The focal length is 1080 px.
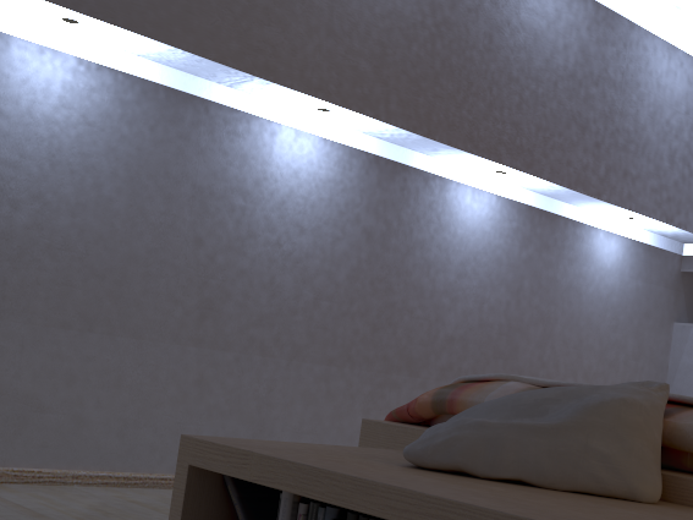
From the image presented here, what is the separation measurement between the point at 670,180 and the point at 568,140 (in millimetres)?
784

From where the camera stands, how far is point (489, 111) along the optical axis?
4.30 m

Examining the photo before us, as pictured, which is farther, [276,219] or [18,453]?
[276,219]

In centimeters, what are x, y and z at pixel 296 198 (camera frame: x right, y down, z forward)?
(-18, -22, 399)

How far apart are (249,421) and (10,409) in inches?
33.9

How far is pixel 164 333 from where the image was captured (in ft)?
12.0

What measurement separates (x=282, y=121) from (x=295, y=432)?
3.69 ft

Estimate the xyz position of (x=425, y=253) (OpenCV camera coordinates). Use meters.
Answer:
(0.32, -0.02, 4.40)

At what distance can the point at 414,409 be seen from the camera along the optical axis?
2684mm

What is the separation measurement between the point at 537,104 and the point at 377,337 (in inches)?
46.5

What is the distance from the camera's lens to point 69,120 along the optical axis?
3442mm

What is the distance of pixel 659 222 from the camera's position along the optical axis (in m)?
5.07

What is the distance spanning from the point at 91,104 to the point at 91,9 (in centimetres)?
34

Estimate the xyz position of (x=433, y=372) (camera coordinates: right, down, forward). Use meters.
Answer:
(0.36, 0.46, 4.43)

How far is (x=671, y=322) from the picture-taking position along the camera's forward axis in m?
5.53

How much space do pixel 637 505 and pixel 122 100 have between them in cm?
230

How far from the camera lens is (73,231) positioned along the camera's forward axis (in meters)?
3.45

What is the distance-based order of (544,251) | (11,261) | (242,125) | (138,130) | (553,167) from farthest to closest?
(544,251)
(553,167)
(242,125)
(138,130)
(11,261)

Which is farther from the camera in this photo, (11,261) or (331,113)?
(331,113)

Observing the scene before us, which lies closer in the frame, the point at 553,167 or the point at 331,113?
the point at 331,113

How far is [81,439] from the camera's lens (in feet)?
11.4

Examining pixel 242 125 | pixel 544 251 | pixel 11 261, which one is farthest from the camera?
pixel 544 251

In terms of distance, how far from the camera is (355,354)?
4.17m
